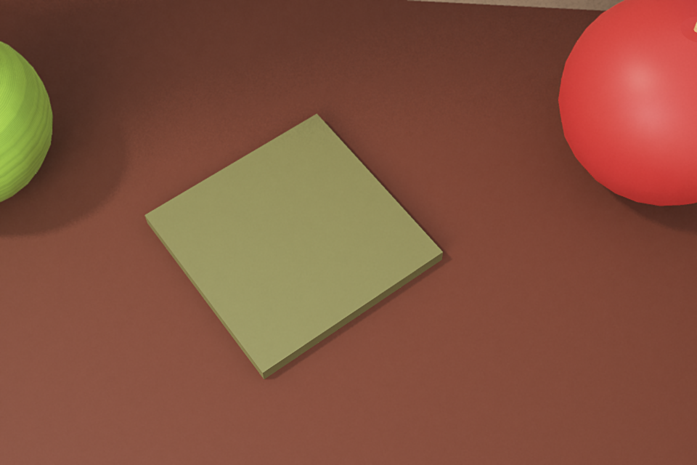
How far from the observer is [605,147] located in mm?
336

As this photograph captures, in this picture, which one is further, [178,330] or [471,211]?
[471,211]

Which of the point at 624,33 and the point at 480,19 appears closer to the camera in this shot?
the point at 624,33

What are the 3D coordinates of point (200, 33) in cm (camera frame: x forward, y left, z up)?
(42.0, 6.2, 8.3)

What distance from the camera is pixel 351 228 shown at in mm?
363

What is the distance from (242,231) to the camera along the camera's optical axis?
1.191 ft

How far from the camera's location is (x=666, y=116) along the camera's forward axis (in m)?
0.32

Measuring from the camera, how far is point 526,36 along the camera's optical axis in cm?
41.6

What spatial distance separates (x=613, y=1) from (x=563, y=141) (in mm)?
73

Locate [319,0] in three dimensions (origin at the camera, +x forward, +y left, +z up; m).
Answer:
(0.428, 0.013, 0.099)

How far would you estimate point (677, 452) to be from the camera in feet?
1.06

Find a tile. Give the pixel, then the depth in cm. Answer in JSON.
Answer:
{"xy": [292, 243], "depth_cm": 36.0}

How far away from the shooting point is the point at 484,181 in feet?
1.25

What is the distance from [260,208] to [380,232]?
0.148ft

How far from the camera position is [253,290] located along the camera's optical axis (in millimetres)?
351

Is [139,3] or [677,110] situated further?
[139,3]

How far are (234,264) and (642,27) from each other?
16.0 centimetres

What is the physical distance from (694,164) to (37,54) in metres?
0.26
